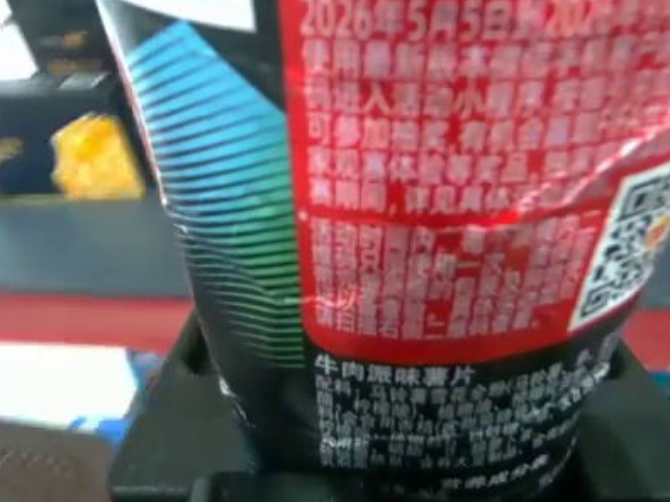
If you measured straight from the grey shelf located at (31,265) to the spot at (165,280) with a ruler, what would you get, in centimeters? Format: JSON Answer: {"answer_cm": 11}
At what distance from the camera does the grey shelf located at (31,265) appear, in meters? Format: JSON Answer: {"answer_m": 0.41}
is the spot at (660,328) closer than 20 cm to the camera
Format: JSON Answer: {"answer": false}
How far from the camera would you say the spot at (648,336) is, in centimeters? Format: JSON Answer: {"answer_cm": 36}
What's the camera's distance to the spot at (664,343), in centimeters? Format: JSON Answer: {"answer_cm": 36}
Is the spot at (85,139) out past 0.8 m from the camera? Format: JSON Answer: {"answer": false}
